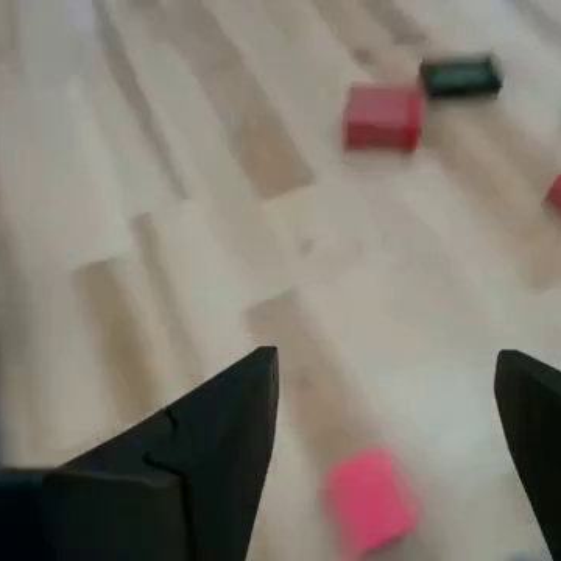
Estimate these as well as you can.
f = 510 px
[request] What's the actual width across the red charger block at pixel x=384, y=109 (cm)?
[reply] Around 5.7 centimeters.
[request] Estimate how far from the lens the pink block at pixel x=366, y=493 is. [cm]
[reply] Around 22.8 centimeters.
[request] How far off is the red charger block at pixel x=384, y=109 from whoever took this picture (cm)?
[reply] Around 37.0 centimeters.
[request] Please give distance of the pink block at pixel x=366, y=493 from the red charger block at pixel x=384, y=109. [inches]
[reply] Around 10.4 inches.
